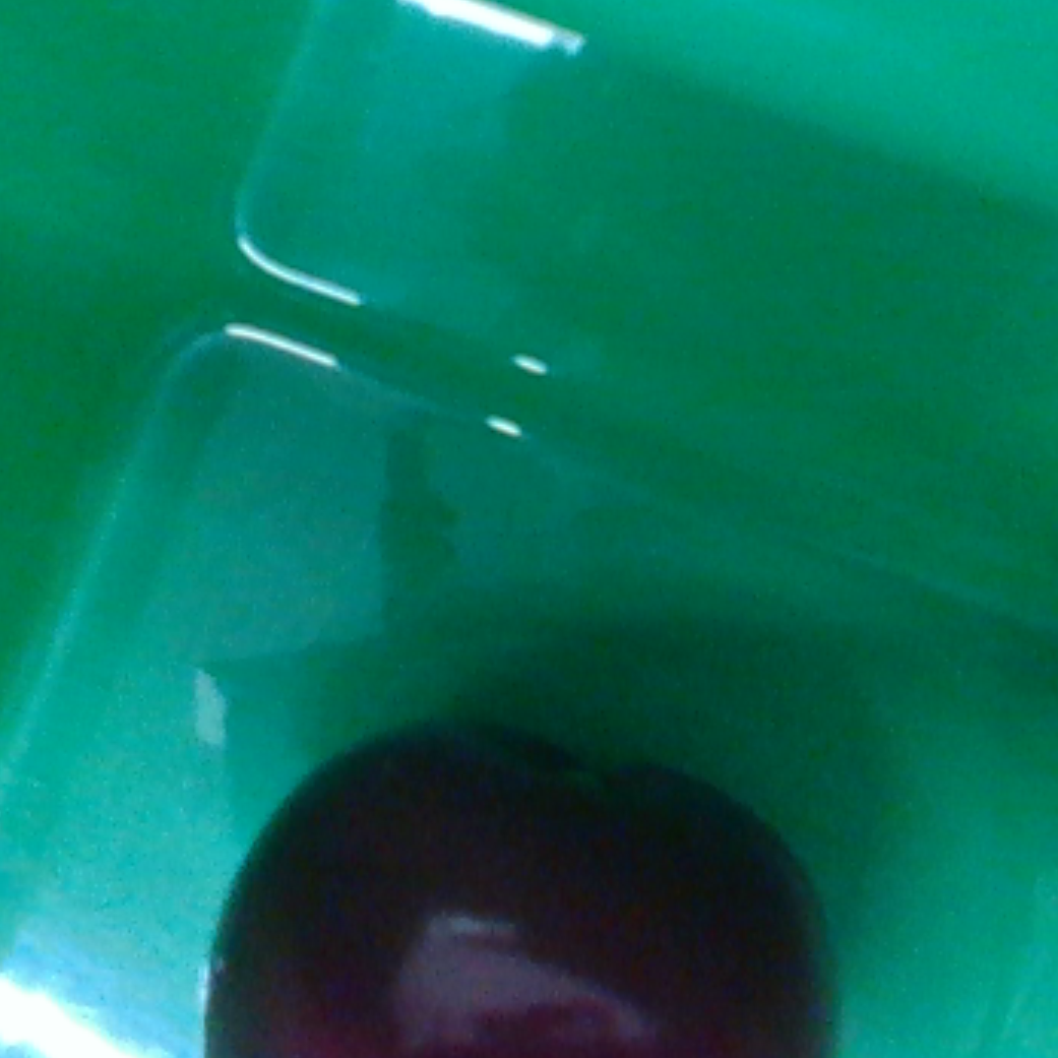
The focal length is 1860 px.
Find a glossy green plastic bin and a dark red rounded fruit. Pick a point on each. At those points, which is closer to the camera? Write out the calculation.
Glossy green plastic bin: pixel (343, 178), depth ≈ 18.8 cm
Dark red rounded fruit: pixel (464, 910), depth ≈ 14.8 cm
Compare the depths: 14.8 < 18.8
Closer to the camera: dark red rounded fruit
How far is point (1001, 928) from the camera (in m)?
0.186
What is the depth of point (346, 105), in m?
0.188
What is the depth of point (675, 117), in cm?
18.8
